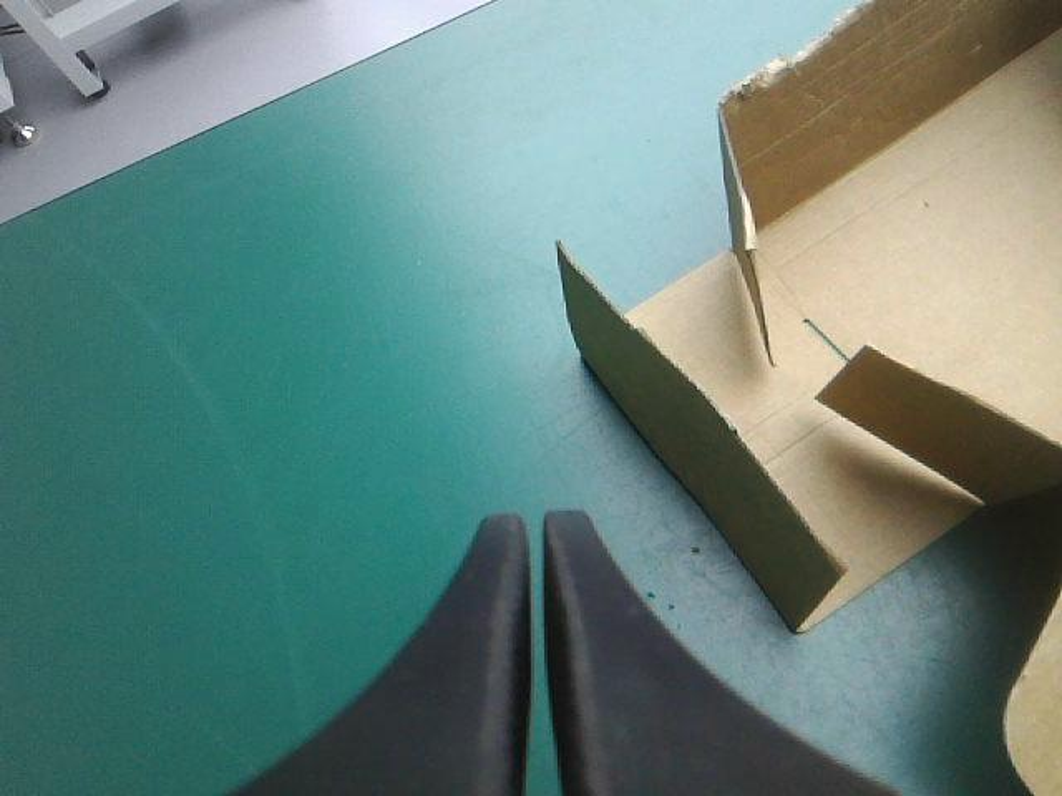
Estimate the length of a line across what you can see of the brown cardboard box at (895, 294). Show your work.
True span ≈ 20.9 cm
Opposite edges: (756, 77), (1026, 497)
Apparent span = √((1026 − 756)² + (497 − 77)²) = 499 px
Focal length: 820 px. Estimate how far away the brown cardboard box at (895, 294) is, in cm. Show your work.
Distance = focal length × true span / apparent span = 820 × 20.9 / 499 = 34.3 cm
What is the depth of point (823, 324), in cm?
42.0
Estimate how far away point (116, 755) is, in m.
0.40
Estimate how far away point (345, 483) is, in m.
0.44
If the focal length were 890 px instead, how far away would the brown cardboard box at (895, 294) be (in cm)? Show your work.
Distance = focal length × true span / apparent span = 890 × 20.9 / 499 = 37.3 cm
